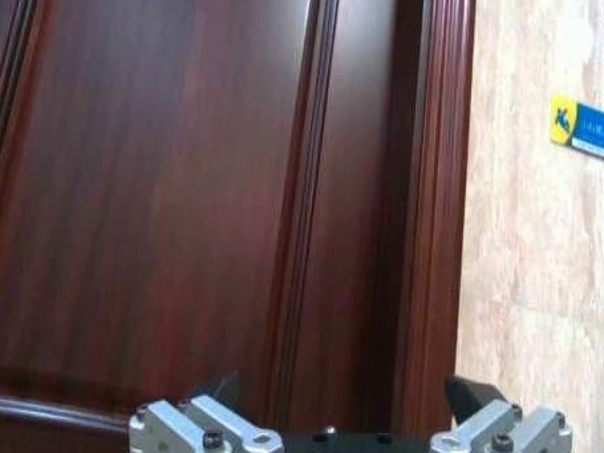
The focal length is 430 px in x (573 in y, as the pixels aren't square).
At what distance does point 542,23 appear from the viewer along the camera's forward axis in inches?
27.21

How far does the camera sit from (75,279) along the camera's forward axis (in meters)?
0.587

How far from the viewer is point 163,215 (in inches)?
24.64

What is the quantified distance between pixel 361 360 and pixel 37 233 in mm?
470

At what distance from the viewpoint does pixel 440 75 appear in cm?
62.5

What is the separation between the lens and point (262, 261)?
25.20 inches

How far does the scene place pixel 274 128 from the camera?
0.677 metres

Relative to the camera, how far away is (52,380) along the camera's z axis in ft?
1.842

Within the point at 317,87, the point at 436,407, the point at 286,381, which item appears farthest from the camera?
the point at 317,87

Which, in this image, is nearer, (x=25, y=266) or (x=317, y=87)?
(x=25, y=266)

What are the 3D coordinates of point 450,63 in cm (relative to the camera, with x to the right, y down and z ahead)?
(22.1, -18.1, 62.8)

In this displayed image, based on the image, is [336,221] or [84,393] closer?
[84,393]

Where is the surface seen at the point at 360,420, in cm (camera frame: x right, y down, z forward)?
(8.8, 21.6, 62.7)

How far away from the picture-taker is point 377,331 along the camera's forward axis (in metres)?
0.636

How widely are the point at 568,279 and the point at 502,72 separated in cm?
25.9

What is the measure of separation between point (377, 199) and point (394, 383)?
22.2cm

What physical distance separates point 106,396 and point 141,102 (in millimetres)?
314

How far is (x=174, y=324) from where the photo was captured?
604 mm

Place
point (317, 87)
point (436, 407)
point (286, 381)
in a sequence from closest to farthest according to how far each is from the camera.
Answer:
1. point (436, 407)
2. point (286, 381)
3. point (317, 87)

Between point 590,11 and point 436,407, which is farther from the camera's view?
point 590,11

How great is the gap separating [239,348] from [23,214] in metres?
0.318

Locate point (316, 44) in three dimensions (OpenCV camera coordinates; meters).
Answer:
(0.026, -0.225, 0.715)

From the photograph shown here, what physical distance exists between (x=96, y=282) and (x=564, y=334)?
668 millimetres
